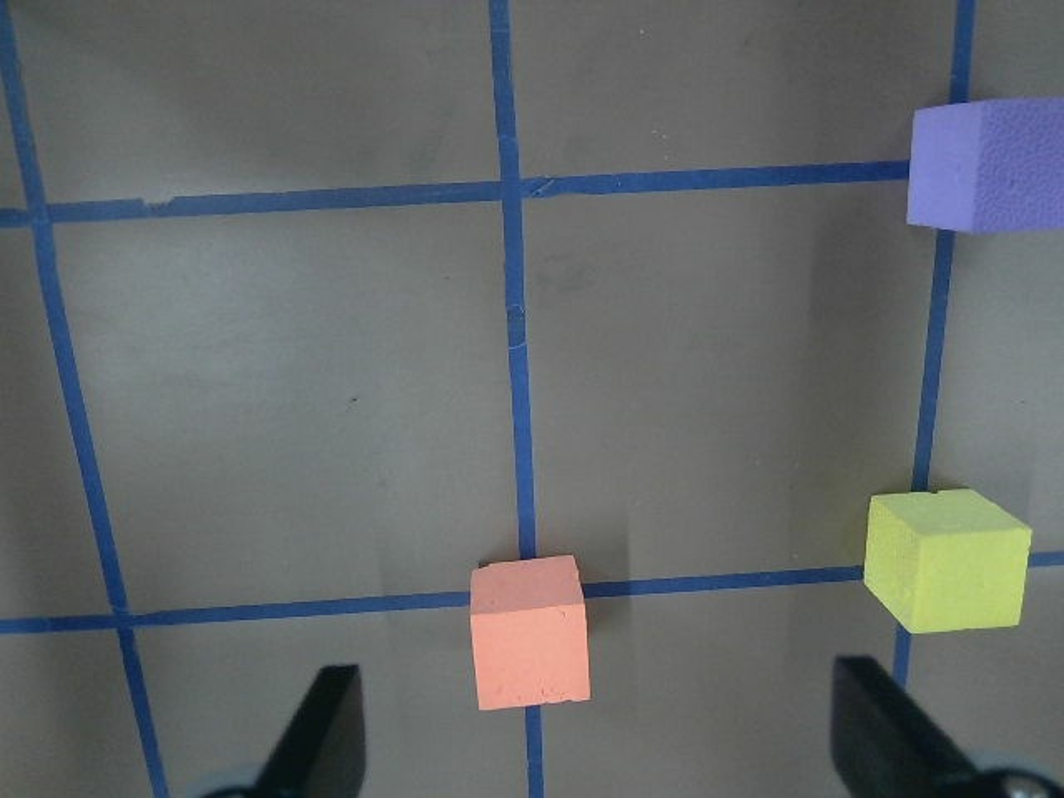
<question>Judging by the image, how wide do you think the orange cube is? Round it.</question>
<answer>6 cm wide.</answer>
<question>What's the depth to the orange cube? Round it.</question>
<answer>The orange cube sits about 41 cm away.</answer>
